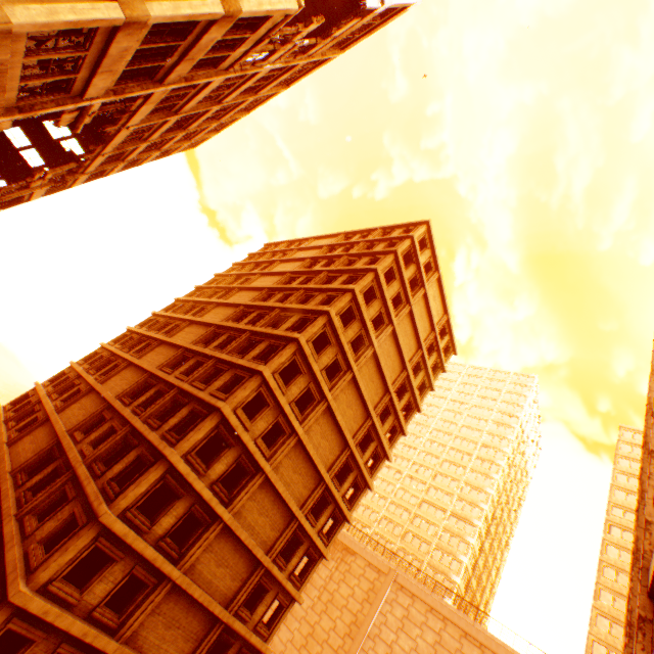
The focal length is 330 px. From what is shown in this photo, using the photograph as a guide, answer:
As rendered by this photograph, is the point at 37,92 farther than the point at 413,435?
No

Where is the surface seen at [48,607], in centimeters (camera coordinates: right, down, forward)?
(-1028, 1035, 1207)

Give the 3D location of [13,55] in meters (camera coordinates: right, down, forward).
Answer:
(-7.22, -6.26, 7.54)

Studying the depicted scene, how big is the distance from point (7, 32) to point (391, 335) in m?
25.2

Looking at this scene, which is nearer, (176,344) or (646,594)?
(646,594)

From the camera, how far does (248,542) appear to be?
18.4 meters

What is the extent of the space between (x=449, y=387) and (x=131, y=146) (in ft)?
248

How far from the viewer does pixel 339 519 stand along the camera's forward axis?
81.0 ft

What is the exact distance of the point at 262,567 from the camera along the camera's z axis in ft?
63.9

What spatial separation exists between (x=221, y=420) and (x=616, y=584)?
56.0 m

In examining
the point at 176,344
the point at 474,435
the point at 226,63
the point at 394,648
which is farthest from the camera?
the point at 474,435

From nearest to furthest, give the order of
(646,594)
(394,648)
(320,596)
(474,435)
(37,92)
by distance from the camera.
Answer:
(646,594), (37,92), (394,648), (320,596), (474,435)

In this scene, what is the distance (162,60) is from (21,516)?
798 inches

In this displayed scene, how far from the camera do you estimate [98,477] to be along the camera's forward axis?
15.8 metres

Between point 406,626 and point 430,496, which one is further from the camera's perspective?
point 430,496

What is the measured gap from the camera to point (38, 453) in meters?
19.5

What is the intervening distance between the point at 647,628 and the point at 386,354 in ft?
64.8

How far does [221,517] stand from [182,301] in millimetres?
26854

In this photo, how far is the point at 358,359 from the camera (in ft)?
80.5

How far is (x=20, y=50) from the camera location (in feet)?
24.5

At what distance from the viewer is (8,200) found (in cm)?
2286

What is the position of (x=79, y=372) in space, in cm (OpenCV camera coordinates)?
(-2176, 399, 2872)

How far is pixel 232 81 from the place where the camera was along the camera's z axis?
16766 mm
